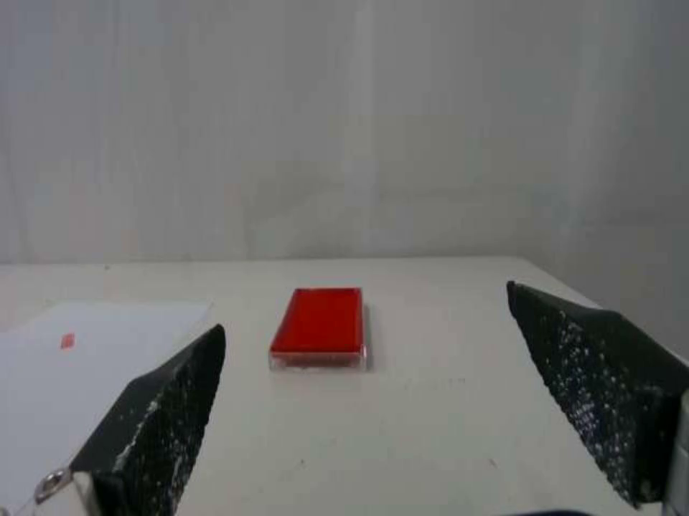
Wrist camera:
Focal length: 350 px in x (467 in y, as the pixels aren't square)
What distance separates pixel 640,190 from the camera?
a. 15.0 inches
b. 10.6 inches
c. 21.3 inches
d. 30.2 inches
c
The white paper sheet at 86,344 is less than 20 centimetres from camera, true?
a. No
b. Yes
a
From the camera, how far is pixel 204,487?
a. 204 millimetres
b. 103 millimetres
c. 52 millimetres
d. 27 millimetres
a
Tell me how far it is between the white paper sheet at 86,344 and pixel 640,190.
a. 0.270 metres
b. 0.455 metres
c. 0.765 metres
c
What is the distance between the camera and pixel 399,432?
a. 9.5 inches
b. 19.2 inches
a
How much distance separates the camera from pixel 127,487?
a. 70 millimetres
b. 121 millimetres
a
